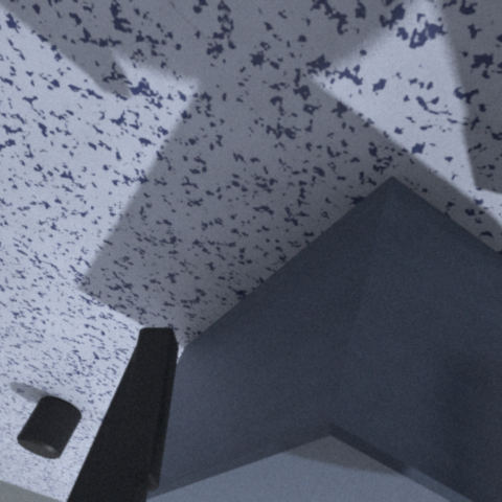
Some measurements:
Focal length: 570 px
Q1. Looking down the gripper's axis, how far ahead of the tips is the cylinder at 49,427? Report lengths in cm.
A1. 6.7 centimetres

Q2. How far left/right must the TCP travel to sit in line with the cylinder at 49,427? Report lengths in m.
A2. left: 0.134 metres

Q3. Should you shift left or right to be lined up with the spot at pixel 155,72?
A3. left

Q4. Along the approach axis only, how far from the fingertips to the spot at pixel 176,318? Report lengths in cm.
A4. 5.6 centimetres

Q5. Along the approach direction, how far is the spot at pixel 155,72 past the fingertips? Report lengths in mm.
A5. 50 millimetres

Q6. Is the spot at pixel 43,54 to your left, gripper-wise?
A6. yes

